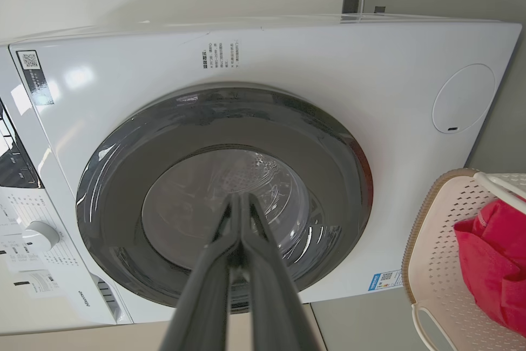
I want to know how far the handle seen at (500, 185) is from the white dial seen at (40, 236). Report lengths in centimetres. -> Around 71.4 cm, point to point.
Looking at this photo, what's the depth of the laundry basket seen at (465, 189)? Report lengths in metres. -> Around 0.412 m.
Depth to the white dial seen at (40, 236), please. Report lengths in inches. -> Close to 18.7 in.
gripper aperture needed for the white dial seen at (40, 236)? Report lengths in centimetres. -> Just about 5.6 cm.
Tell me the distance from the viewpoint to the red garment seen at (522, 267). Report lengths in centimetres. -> The camera is 35.6 cm from the red garment seen at (522, 267).
